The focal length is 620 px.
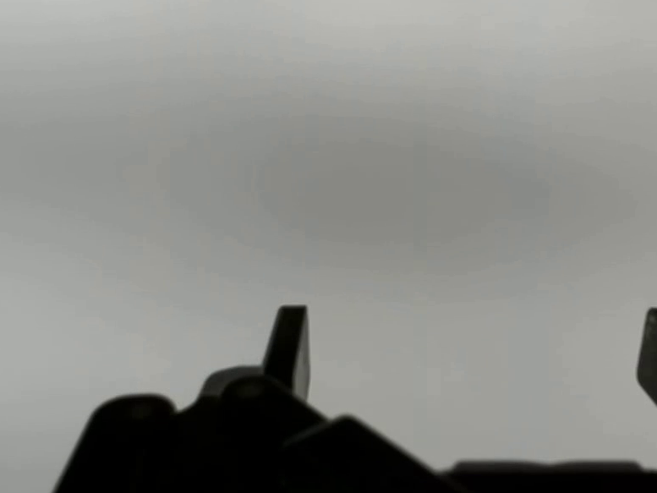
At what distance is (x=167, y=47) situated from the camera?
0.504m

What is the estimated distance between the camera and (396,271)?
531 millimetres

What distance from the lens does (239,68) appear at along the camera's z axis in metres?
0.501

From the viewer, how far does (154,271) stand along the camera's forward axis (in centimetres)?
55.5

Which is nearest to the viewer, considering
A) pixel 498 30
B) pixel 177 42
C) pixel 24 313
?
pixel 498 30

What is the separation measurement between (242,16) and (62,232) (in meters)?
0.244

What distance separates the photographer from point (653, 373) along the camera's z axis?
150mm

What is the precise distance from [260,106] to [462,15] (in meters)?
0.173

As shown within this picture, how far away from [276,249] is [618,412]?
0.340m

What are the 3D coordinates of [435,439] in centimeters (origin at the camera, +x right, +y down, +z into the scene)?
(10.0, 18.0, 57.1)

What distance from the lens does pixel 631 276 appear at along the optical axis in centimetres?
51.1

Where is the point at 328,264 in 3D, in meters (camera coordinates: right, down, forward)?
(0.000, 0.015, 0.536)

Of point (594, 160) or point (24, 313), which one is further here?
point (24, 313)

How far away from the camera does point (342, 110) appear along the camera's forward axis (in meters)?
0.500

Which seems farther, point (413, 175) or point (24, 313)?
point (24, 313)

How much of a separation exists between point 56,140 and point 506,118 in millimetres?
372

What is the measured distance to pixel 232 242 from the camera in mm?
540

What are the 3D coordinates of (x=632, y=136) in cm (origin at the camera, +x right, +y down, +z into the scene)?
(24.0, -8.7, 47.9)

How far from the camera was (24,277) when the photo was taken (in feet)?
1.875

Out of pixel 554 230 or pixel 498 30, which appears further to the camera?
pixel 554 230

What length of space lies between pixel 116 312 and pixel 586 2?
468 mm

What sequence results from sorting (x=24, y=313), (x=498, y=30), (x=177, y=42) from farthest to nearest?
1. (x=24, y=313)
2. (x=177, y=42)
3. (x=498, y=30)

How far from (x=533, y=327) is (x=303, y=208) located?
0.740ft
